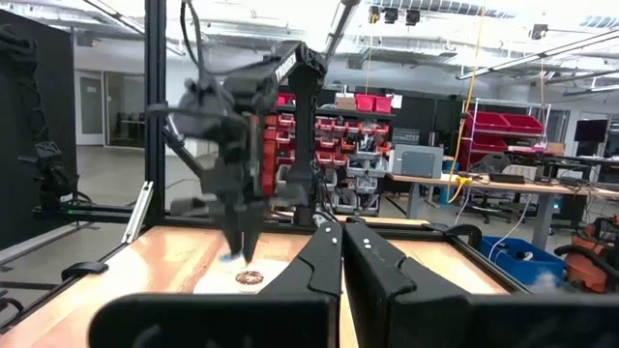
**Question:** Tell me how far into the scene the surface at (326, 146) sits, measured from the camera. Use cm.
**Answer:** 228.6 cm

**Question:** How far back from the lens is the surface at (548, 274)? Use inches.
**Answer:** 85.3 in

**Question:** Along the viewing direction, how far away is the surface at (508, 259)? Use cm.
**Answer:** 219.4 cm

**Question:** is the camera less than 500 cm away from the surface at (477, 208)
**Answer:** Yes

